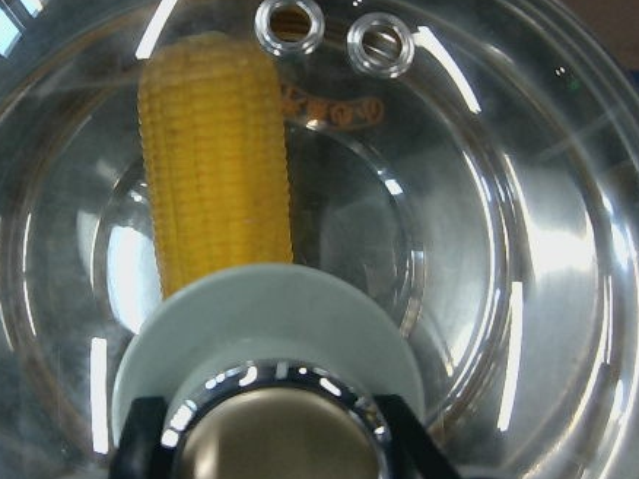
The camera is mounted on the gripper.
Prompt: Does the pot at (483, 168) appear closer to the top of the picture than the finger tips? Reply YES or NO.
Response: YES.

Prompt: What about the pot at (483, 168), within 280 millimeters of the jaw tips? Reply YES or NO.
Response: YES.

